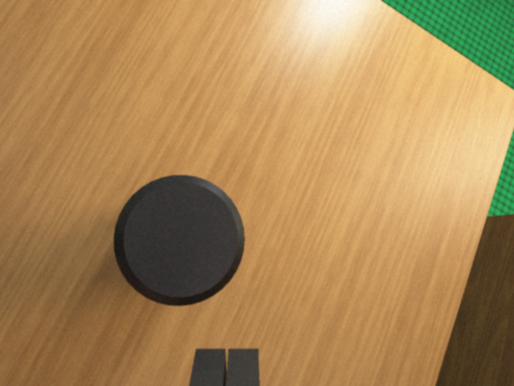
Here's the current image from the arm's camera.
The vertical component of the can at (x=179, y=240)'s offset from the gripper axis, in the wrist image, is 0.051 meters up.
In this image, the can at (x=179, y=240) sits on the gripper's left.
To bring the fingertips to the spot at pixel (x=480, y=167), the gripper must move 0.233 meters to the right, 0.026 meters up and 0.229 meters forward.
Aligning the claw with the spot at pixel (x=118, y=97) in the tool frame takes 0.091 meters to the left and 0.095 meters up.
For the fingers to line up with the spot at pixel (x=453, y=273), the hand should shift 0.194 meters to the right.
